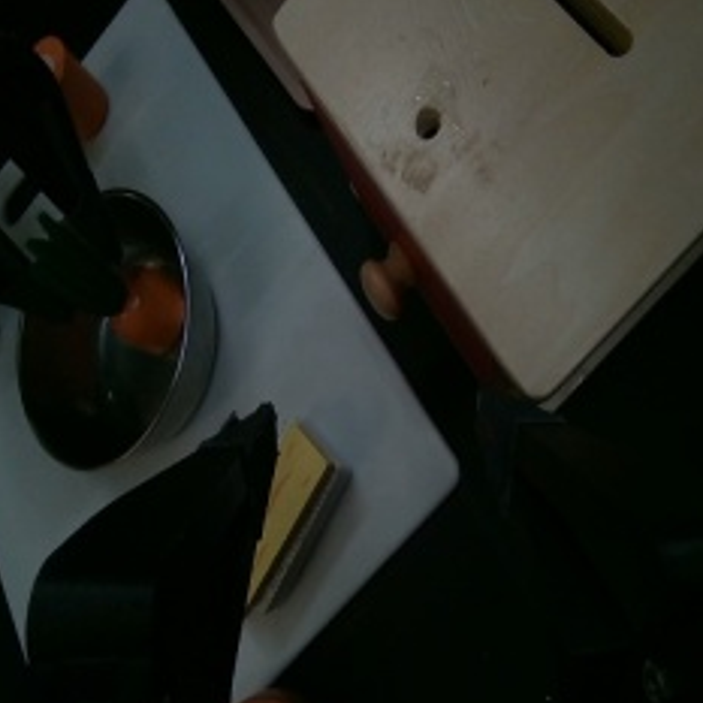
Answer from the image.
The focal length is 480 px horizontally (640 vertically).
Does the spot at (288,140) appear deeper in the image than the spot at (390,215)?
Answer:
yes
How far is the white mat near (318,339) to the spot at (390,215)?
Answer:
Somewhere around 0.105 metres.
What's the camera's distance to the spot at (279,342)?
Answer:
The depth is 0.266 metres.
I'd like the distance from the camera to the white mat near (318,339).
Answer:
Maybe 0.259 metres.
